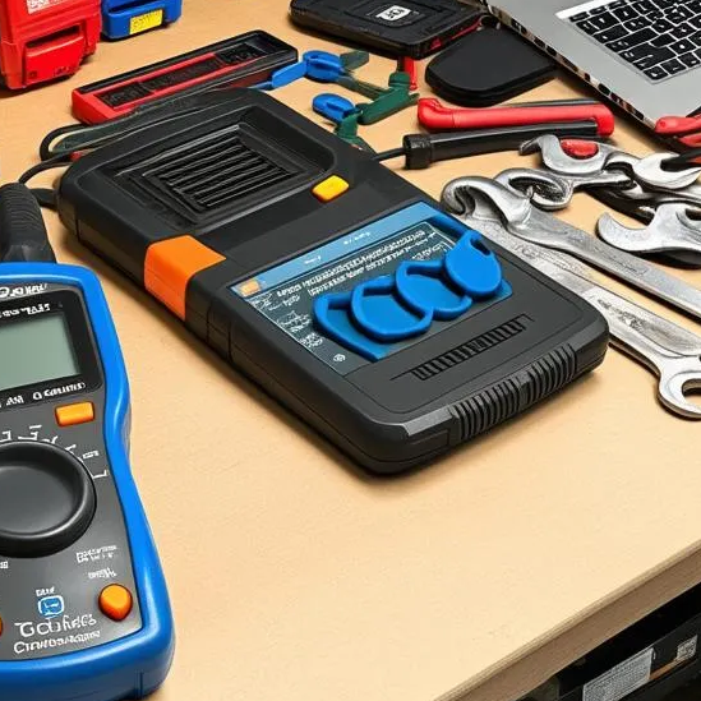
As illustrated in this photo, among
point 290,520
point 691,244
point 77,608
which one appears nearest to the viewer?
point 77,608

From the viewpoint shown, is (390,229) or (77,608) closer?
(77,608)

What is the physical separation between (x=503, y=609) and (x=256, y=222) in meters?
0.29

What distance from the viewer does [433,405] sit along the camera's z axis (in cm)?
74

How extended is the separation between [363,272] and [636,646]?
0.35 m

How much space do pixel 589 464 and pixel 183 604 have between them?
221 millimetres

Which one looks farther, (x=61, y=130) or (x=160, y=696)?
(x=61, y=130)

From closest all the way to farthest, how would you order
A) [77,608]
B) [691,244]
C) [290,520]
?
[77,608] < [290,520] < [691,244]

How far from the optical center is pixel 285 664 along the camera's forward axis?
661mm

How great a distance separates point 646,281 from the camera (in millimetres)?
875

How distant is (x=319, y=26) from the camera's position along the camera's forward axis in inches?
44.6

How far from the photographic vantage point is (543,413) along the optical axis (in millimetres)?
793

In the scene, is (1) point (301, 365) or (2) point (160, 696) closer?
(2) point (160, 696)

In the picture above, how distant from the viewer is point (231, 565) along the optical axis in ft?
2.33

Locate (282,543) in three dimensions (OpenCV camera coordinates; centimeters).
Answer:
(-3, 9, 72)

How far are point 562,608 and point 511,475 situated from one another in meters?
0.09

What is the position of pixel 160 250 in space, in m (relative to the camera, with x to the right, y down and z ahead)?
(-0.11, -0.06, 0.84)

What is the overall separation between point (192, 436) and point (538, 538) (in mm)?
192

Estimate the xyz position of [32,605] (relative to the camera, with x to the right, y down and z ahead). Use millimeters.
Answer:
(-132, 106, 619)

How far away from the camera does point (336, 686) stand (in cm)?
65

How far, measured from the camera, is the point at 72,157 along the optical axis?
990 mm

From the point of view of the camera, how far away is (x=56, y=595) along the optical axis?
62 centimetres

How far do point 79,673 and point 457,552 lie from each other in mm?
197
